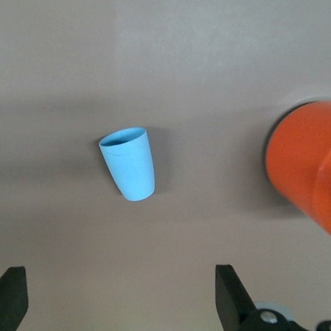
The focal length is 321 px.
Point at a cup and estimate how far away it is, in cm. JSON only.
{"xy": [131, 164], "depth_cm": 49.3}
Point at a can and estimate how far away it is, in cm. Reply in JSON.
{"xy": [314, 172], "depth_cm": 40.2}
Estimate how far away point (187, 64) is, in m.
0.509
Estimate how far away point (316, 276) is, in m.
0.627
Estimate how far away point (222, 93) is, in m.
0.523
